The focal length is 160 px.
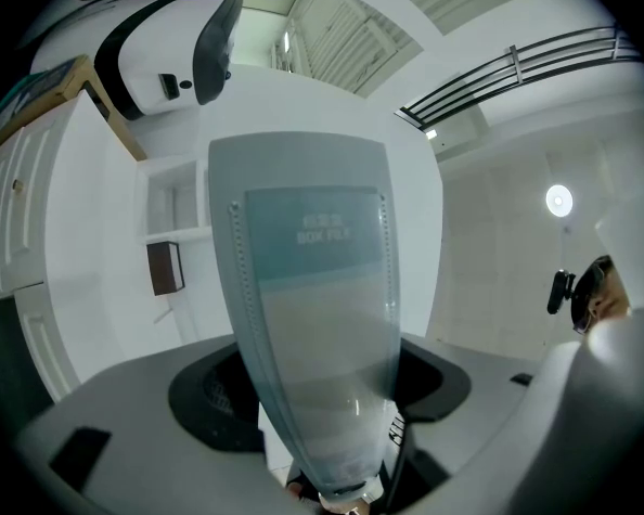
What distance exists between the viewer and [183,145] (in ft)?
1.876

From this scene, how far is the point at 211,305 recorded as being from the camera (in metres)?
0.670

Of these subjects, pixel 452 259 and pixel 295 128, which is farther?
pixel 452 259

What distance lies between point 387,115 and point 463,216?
9.069 ft

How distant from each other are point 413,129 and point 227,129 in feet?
7.061

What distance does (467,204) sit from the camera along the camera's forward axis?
259.4 cm

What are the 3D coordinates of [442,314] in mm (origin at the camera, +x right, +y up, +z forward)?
(3169, -1535, 3621)

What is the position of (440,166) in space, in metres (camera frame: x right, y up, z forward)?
(2.556, 1.942, 2.769)

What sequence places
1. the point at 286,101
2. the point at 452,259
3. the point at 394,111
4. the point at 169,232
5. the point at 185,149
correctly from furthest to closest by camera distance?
the point at 452,259 > the point at 394,111 > the point at 286,101 > the point at 185,149 > the point at 169,232

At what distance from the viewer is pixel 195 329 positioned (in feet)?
2.057

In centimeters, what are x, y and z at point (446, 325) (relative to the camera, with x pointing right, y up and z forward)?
(324.9, -182.0, 353.2)

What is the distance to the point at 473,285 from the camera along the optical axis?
284.3cm

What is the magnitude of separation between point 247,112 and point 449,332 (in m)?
5.469

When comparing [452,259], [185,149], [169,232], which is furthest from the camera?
[452,259]

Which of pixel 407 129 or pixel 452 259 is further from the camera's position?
pixel 452 259

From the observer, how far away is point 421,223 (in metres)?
1.547

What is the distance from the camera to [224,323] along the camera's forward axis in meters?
0.700

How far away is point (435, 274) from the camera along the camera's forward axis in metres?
1.746

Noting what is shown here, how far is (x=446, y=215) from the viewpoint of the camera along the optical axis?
10.155 ft

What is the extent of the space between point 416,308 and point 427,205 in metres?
1.160

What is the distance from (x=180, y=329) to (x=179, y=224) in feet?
1.576

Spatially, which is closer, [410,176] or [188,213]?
[188,213]

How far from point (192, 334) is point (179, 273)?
29.5 centimetres
